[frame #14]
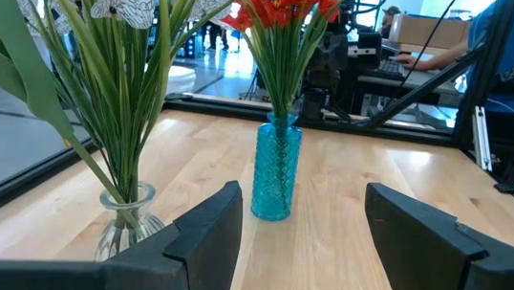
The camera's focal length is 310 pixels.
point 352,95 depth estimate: 116.8 cm
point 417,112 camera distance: 78.5 cm
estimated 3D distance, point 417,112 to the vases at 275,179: 59.3 cm
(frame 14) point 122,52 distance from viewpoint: 17.1 cm
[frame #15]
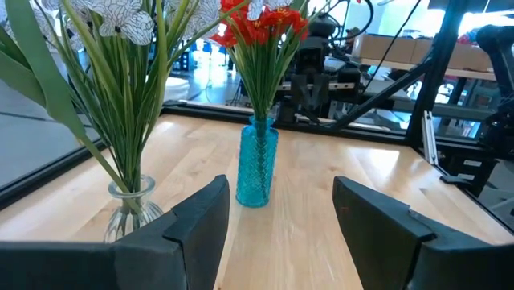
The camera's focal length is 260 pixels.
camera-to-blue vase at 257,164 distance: 36.5 cm
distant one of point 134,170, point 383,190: Point 383,190
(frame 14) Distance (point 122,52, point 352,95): 109.8 cm
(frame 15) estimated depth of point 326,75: 48.7 cm
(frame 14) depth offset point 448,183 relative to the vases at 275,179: 15.8 cm
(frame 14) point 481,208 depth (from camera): 45.6 cm
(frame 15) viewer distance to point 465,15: 60.2 cm
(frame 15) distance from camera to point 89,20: 15.0 cm
